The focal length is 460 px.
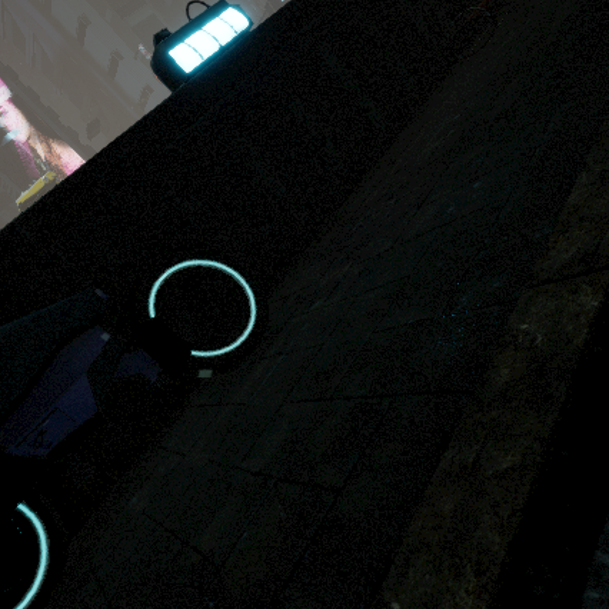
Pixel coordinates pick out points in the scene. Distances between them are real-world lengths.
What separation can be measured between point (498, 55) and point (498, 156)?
10.3ft

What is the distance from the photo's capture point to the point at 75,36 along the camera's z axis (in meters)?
71.9

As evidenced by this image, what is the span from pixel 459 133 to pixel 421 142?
915 millimetres

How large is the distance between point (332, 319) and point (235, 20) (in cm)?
401

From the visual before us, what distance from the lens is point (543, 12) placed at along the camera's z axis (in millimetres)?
5226

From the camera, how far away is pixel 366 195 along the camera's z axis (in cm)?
486

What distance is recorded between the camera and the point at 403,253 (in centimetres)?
277

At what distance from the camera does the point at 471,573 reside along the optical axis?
93 cm

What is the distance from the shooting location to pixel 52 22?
72.5 m

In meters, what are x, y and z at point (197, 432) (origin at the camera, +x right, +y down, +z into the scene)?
(-0.73, 0.89, 3.01)

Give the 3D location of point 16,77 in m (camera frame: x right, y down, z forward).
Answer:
(-35.36, -27.30, 57.10)

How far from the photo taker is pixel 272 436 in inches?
84.8

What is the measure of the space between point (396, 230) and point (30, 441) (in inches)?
107

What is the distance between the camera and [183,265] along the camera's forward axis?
11.8 feet

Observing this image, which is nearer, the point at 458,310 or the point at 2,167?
the point at 458,310

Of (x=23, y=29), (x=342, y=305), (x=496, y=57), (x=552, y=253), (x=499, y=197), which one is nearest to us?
(x=552, y=253)

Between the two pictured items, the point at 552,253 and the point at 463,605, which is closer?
the point at 463,605

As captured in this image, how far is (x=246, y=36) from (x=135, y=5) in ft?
265

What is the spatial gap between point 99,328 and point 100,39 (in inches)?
3234

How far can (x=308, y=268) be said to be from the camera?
431 centimetres

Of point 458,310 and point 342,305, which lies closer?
point 458,310

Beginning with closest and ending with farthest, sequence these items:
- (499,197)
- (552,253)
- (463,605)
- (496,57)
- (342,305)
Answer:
(463,605), (552,253), (499,197), (342,305), (496,57)

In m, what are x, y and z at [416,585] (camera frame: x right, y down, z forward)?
(0.25, 0.64, 1.00)
